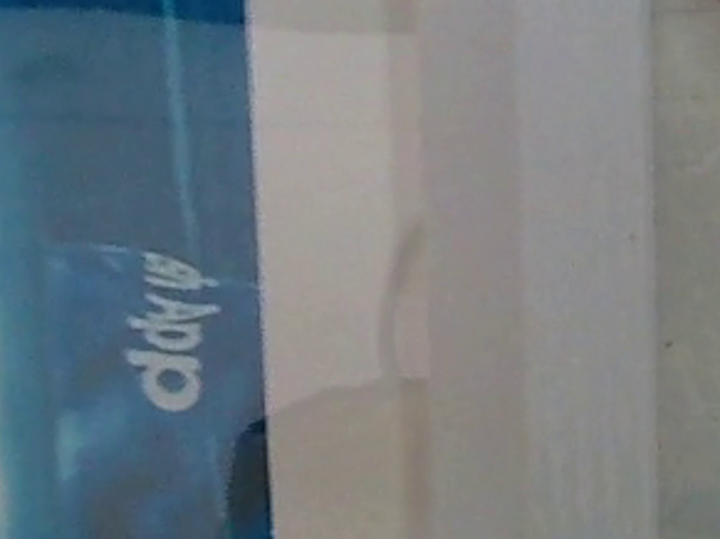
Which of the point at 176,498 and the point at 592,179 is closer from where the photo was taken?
the point at 592,179

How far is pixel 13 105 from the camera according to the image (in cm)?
12.6

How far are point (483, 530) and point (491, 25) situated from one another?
5.6 centimetres

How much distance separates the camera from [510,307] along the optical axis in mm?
105

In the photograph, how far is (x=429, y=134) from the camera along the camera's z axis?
10.8 centimetres

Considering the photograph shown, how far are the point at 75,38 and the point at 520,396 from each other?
0.069m

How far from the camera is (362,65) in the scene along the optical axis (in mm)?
111

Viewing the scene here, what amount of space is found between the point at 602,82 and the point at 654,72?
0.010m

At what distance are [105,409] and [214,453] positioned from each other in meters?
0.015

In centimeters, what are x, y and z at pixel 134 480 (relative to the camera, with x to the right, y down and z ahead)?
(-2.8, 2.7, 12.4)

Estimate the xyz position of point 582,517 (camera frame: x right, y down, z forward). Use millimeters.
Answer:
(24, 27, 103)

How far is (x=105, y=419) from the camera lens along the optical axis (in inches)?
4.90

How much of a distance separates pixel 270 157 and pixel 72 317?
0.033 m

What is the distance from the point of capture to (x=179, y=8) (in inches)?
4.66

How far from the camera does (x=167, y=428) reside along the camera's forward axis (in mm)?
122

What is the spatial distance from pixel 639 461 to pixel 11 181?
0.084 meters

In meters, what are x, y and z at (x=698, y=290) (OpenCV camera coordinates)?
(0.039, 0.002, 0.108)

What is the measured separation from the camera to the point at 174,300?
121mm

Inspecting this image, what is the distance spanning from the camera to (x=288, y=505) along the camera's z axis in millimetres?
117
